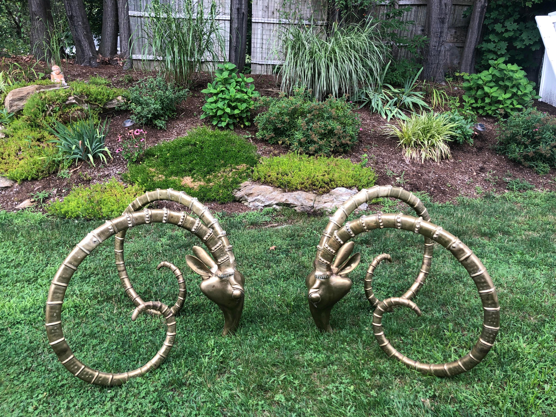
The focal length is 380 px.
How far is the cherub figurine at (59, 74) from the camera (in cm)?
604.7
